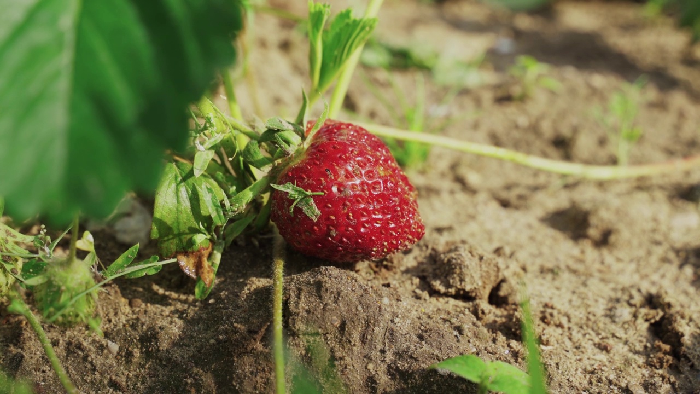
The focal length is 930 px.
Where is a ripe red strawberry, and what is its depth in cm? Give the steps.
Location: (347, 198)
Opposite edges: (285, 167), (421, 236)
Span in the image = √((421 - 285)² + (236 - 167)²) = 153 px
Physical span ≈ 3.6 cm
Depth = focal length × physical span / span in the image = 930 × 3.6 / 153 = 21.9 cm
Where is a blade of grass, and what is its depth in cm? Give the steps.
Location: (531, 348)
Opposite edges: (521, 284), (538, 393)
Span in the image = √((538 - 521)² + (393 - 284)²) = 110 px
Physical span ≈ 2.1 cm
Depth = focal length × physical span / span in the image = 930 × 2.1 / 110 = 17.8 cm
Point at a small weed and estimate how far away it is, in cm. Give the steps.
Location: (623, 119)
Opposite edges: (617, 164), (628, 82)
Span in the image = √((628 - 617)² + (164 - 82)²) = 83 px
Physical span ≈ 3.0 cm
Depth = focal length × physical span / span in the image = 930 × 3.0 / 83 = 33.6 cm
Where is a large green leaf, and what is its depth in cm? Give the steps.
Location: (185, 210)
Opposite edges: (179, 252), (191, 165)
Span in the image = √((191 - 179)² + (252 - 165)²) = 88 px
Physical span ≈ 2.1 cm
Depth = focal length × physical span / span in the image = 930 × 2.1 / 88 = 22.2 cm
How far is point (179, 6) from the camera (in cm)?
17.5
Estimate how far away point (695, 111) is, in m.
0.365
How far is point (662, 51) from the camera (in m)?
0.424
